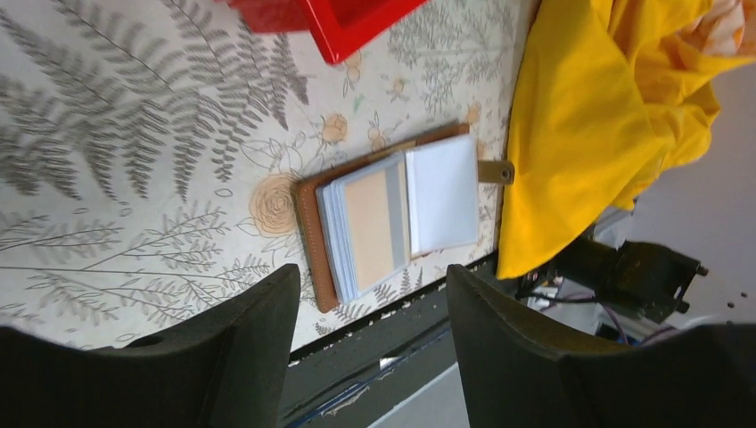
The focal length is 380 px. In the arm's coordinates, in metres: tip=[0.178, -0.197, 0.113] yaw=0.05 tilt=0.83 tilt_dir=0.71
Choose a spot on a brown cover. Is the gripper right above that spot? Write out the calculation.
Brown cover: pixel (306, 196)
Where the gripper would land: (258, 196)
Error right in the picture ≈ 0.027 m
Error up in the picture ≈ -0.004 m
Picture right, in the arm's axes = (cos(yaw), sin(yaw)) = (cos(0.05), sin(0.05)) = (0.999, 0.050)
Picture up, in the arm's axes = (-sin(yaw), cos(yaw)) = (-0.050, 0.999)
Move = error right × picture right + error up × picture up = 0.027 × (0.999, 0.050) + (-0.004) × (-0.050, 0.999) = (0.027, -0.003) m
New position = tip + move = (0.178, -0.197) + (0.027, -0.003) = (0.205, -0.200) m
Distance to move = √(0.027² + (-0.003)²) = 0.027 m
Lined up (within 0.02 m)? 0.027 ≥ 0.02, so no
